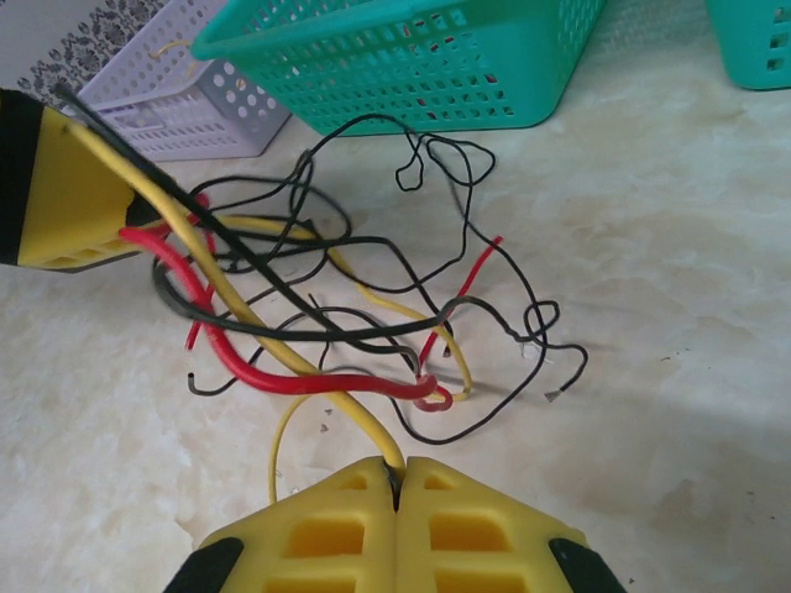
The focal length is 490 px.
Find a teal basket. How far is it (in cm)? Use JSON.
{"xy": [438, 64], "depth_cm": 25.8}
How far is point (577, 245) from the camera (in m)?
0.230
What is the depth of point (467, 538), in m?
0.073
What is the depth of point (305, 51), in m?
0.281
